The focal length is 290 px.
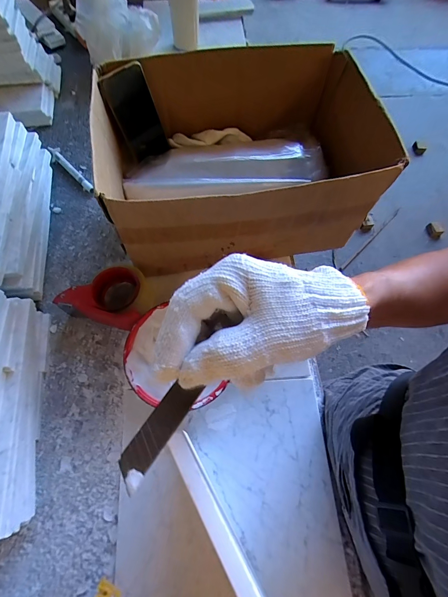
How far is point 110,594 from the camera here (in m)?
0.357

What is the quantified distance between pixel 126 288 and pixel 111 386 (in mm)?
171

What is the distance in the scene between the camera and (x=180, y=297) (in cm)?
17.3

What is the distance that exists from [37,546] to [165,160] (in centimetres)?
63.3

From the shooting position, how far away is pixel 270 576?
15.28 inches

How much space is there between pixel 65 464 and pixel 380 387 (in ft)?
1.530

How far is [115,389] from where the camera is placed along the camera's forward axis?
0.481m

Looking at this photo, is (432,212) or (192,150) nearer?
(192,150)

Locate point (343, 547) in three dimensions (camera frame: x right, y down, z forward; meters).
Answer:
(0.163, 0.339, 0.400)

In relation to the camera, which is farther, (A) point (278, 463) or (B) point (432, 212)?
(B) point (432, 212)

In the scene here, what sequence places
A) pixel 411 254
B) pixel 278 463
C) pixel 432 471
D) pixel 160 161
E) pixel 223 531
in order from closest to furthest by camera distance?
1. pixel 223 531
2. pixel 432 471
3. pixel 278 463
4. pixel 160 161
5. pixel 411 254

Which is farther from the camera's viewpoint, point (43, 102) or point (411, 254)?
point (411, 254)

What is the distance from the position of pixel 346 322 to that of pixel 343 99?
1.579 feet

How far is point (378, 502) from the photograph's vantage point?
314mm

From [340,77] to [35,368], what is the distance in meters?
0.690

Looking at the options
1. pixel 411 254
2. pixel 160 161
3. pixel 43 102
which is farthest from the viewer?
pixel 411 254

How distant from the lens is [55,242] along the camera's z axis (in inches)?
23.34

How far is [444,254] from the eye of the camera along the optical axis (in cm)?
28.2

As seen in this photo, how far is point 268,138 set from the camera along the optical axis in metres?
0.579

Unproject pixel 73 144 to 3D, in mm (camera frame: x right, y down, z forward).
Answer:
(-362, -370, 707)

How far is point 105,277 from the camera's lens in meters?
0.497

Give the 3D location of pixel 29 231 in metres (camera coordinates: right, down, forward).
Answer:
(-0.342, -0.118, 0.517)

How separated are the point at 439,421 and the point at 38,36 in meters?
1.256
